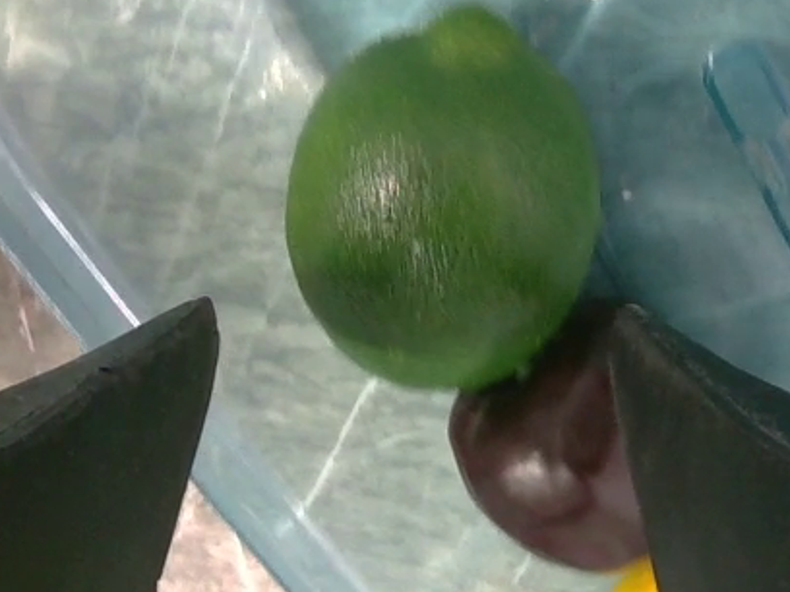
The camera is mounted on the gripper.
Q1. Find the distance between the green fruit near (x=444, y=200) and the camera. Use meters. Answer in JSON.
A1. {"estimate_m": 0.138}

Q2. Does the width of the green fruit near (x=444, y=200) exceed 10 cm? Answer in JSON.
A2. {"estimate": false}

